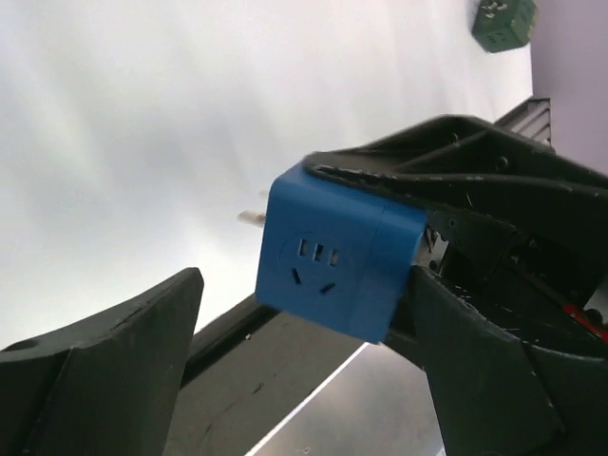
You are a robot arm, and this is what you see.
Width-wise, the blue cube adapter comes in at 0.056 metres.
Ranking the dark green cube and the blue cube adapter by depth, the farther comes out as the dark green cube.
